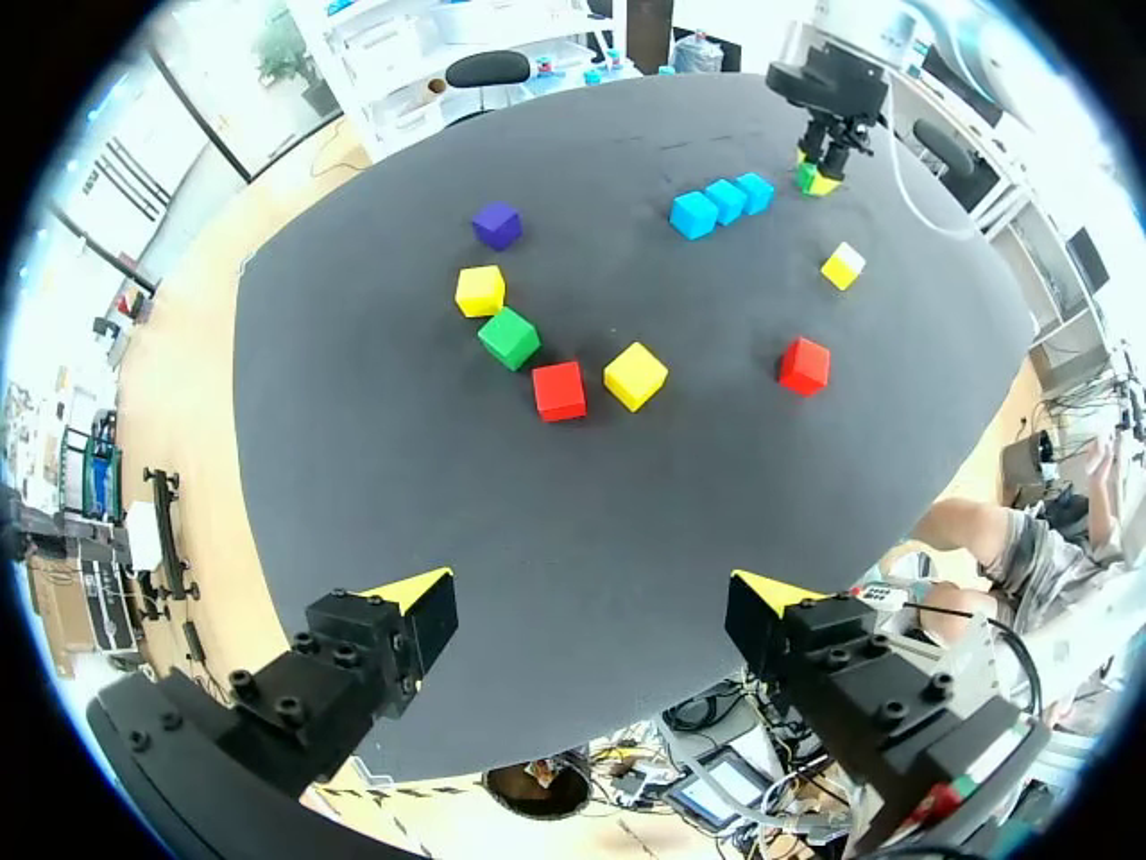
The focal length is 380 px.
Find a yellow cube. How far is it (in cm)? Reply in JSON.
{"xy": [634, 375], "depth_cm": 24.0}
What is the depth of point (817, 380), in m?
0.237
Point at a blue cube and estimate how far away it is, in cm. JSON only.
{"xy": [693, 214], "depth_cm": 27.3}
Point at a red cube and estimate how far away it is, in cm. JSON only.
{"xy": [559, 389], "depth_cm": 24.0}
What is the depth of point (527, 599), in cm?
24.0
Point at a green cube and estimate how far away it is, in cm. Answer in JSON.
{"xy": [507, 335], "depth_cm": 25.0}
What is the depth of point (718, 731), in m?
0.592
